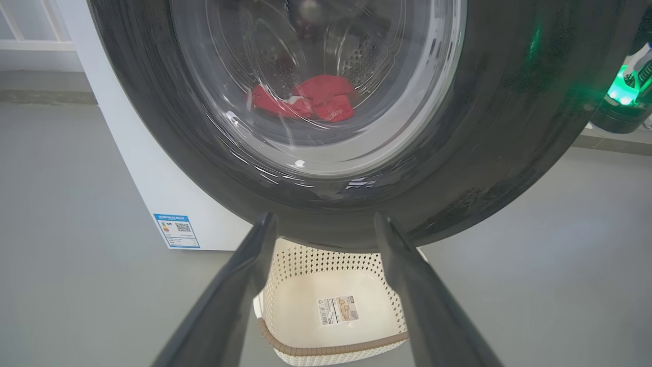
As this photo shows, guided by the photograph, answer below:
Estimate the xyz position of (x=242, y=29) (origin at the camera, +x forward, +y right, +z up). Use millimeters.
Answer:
(356, -123, 245)

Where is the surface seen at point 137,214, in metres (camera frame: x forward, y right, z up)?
(0.661, -0.511, -0.047)

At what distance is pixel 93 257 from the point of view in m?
0.560

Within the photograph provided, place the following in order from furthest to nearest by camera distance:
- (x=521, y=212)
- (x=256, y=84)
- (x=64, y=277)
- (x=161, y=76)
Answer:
(x=521, y=212), (x=64, y=277), (x=256, y=84), (x=161, y=76)

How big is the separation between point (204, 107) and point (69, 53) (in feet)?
4.295

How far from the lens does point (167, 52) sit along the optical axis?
0.303m

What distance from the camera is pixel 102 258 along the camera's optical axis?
560 mm

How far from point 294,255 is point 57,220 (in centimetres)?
64.6

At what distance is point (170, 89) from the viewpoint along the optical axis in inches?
12.62

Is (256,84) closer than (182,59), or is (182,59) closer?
(182,59)

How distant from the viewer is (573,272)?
2.201ft

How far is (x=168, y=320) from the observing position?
481 millimetres

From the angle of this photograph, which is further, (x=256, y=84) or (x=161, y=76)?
(x=256, y=84)

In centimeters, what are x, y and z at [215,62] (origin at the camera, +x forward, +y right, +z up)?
(35.4, -16.1, 19.5)

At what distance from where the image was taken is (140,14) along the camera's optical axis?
276 millimetres

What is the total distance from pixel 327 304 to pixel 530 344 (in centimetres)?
44.2

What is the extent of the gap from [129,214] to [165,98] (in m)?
0.498

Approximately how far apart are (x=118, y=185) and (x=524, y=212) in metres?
1.321

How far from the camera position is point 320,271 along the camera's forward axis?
0.584 meters

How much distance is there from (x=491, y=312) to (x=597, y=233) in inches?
23.82

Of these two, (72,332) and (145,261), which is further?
(145,261)

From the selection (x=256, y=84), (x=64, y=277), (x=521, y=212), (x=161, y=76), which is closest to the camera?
(x=161, y=76)

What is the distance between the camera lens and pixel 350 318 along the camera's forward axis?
51.8 centimetres
